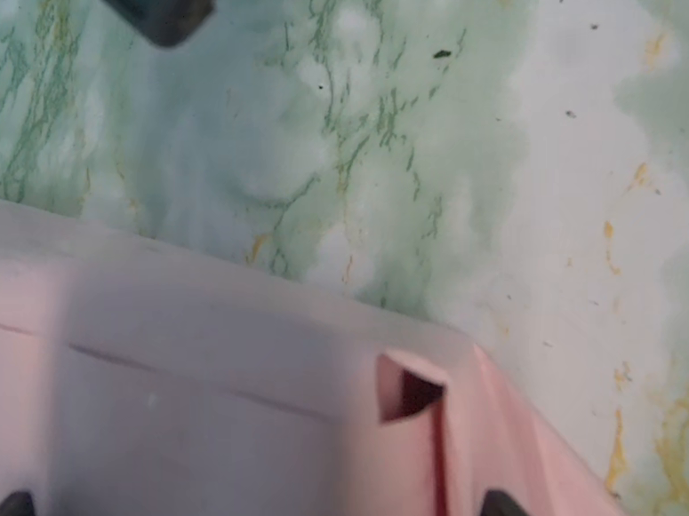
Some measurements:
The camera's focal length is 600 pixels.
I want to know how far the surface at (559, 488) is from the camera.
13.7 cm
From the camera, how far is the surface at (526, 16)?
13.8 cm
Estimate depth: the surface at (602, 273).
13.6 cm
